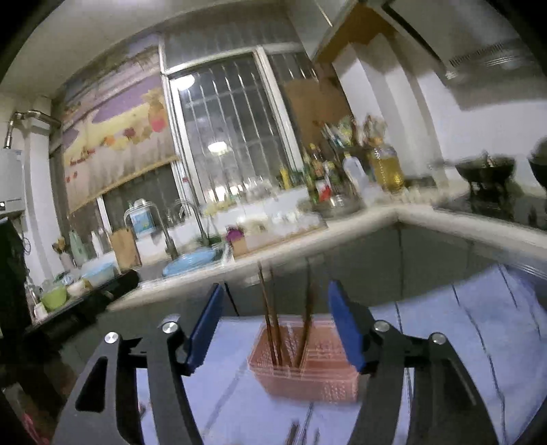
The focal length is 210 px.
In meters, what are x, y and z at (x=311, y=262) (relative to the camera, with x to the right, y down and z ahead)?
(0.132, 0.102, 0.741)

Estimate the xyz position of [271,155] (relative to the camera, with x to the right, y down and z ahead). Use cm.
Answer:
(-2.7, -55.2, 140.8)

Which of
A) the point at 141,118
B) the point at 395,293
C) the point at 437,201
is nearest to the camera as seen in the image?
the point at 437,201

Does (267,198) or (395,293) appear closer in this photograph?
(395,293)

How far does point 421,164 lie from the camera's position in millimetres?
945

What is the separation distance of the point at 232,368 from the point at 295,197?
1.003 metres

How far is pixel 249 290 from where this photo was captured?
2.388 ft

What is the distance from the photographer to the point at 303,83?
3.919ft

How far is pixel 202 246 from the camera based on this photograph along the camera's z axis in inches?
42.55

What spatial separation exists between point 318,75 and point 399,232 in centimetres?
125.8

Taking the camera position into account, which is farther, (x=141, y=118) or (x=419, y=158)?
(x=141, y=118)

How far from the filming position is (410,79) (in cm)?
74.3

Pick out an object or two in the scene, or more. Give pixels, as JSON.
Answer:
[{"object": "pale blue cloth", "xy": [479, 325]}, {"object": "pink perforated basket", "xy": [307, 373]}]

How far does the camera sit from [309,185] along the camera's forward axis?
1207 mm

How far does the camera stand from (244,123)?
134.2cm

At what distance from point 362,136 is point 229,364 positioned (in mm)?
1243

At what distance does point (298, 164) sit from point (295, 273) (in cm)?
79.9

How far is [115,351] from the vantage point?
53 millimetres
